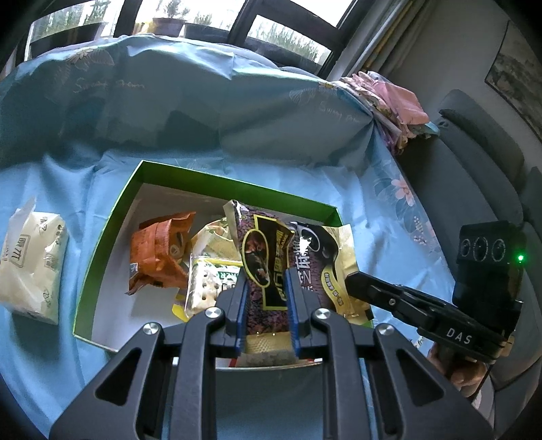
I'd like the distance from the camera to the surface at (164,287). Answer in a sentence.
Seen from the camera, the surface at (164,287) lies at a depth of 17.8 cm.
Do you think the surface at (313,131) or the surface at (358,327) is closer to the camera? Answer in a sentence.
Of the surface at (313,131) and the surface at (358,327), the lower depth value goes to the surface at (358,327).
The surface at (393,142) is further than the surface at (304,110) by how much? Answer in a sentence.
The depth offset of the surface at (393,142) relative to the surface at (304,110) is 13.5 cm.
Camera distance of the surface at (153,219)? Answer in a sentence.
Seen from the camera, the surface at (153,219) lies at a depth of 22.4 cm.
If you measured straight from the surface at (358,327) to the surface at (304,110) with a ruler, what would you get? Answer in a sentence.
Measured in 3D, the distance from the surface at (358,327) to the surface at (304,110) is 50.9 cm.
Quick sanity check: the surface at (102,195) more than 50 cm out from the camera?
No.
